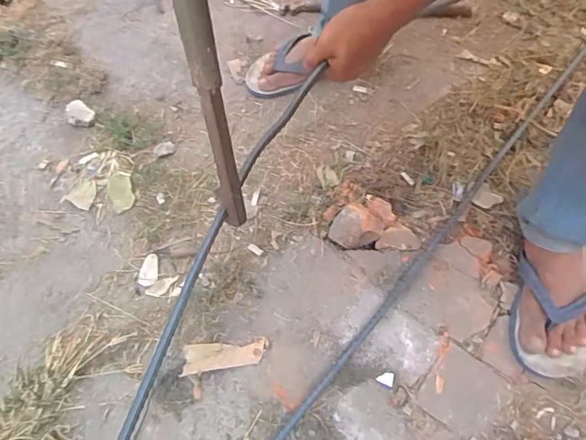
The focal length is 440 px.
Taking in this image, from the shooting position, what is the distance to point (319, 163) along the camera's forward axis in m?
0.745

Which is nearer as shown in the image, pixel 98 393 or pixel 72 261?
pixel 98 393

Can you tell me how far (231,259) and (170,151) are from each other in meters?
0.253

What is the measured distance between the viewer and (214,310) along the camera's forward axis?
2.022 ft

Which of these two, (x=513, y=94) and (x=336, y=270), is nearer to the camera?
(x=336, y=270)

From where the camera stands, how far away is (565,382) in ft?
1.846

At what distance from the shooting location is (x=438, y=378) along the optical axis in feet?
1.837

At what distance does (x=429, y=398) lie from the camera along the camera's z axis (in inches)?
21.76

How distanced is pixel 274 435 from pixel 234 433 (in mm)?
52

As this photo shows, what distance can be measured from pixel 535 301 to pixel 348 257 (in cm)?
25.7

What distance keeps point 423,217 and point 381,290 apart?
0.485 feet

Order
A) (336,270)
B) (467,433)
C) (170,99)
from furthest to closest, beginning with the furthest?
(170,99) > (336,270) > (467,433)

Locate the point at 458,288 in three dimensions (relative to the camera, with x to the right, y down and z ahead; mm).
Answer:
(237, 99, 626)

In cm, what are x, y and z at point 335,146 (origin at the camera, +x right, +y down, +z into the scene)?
(7.5, -12.8, 76.1)

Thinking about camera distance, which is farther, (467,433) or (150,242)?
(150,242)

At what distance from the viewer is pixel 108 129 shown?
801 mm

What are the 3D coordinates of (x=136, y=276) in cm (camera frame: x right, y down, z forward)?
(-23.7, 8.5, 66.0)

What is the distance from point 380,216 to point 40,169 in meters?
0.600

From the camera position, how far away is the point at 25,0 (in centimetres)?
100.1

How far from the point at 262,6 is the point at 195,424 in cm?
83.7

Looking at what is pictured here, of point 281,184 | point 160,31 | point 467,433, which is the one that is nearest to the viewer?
point 467,433

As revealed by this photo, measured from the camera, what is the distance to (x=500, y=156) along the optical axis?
0.721m

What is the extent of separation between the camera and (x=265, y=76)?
0.824 m
